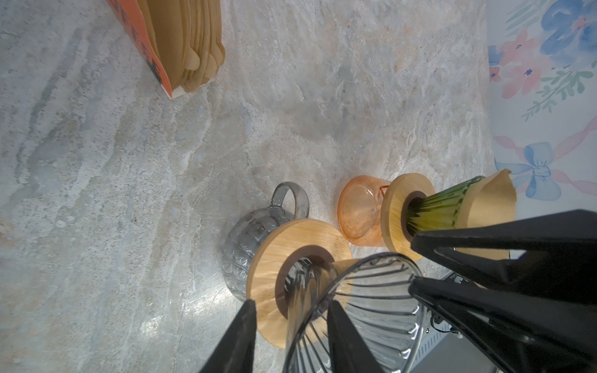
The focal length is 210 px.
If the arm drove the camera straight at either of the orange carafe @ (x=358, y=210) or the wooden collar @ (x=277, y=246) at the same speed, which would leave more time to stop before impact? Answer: The orange carafe.
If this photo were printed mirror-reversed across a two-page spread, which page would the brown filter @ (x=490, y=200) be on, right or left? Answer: Left.
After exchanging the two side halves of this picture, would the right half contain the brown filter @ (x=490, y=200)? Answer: No.
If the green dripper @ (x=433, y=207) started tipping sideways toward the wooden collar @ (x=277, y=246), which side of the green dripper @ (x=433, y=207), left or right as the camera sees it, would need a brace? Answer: Left.
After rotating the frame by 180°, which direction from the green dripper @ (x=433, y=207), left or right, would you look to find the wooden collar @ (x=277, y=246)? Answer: Right.
